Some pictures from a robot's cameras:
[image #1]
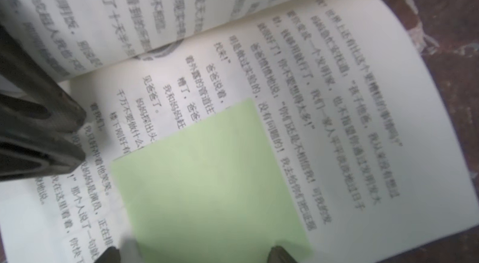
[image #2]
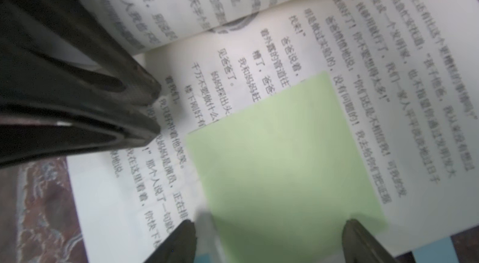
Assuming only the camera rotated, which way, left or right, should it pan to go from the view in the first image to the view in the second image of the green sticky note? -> left
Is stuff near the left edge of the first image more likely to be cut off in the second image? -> no
